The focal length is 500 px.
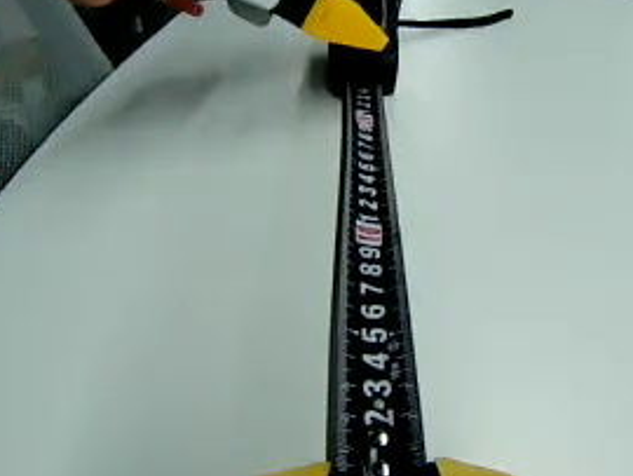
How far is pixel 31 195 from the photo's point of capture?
0.272 metres

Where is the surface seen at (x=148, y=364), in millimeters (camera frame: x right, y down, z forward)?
(-61, 45, 166)

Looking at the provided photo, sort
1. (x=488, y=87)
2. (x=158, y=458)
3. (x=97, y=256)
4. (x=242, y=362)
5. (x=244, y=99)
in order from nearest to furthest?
(x=158, y=458), (x=242, y=362), (x=97, y=256), (x=488, y=87), (x=244, y=99)

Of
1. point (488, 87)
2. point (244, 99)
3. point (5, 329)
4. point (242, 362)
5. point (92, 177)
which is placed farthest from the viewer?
point (244, 99)

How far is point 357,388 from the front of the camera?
0.449ft

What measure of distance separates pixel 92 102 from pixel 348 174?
26.9 centimetres

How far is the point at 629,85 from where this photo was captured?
0.293 meters

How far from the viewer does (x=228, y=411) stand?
148 mm

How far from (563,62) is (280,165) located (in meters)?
0.242

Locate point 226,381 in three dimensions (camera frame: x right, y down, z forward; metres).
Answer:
(-0.031, 0.047, 0.157)

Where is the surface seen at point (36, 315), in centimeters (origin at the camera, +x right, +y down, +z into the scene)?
(-12.4, 3.4, 19.2)

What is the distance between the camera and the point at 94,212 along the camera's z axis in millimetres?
247

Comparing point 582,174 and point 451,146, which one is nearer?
point 582,174

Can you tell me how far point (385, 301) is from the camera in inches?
6.46

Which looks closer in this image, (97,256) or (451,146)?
(97,256)

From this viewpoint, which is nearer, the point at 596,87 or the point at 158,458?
the point at 158,458

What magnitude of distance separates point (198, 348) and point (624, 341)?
5.86 inches

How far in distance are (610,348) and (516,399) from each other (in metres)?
0.040

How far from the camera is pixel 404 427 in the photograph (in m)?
0.124

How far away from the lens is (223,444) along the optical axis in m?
0.140

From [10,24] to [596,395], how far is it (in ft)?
1.519

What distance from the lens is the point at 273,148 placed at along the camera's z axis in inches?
10.62

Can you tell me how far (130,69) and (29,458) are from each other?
38.2 centimetres
